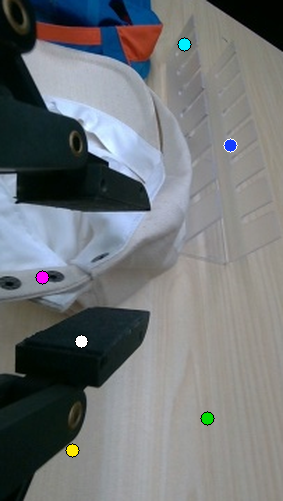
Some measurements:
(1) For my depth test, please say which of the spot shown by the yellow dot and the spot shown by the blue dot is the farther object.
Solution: spot shown by the blue dot
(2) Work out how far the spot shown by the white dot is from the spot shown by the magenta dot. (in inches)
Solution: 2.5
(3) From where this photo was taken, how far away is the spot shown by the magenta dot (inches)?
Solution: 5.4
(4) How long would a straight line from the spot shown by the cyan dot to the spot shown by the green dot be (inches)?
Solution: 15.4
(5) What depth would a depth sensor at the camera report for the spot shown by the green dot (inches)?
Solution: 9.2
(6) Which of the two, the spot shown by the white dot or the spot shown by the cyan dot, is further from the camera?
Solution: spot shown by the cyan dot
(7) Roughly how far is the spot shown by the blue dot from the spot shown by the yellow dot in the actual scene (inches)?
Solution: 12.8
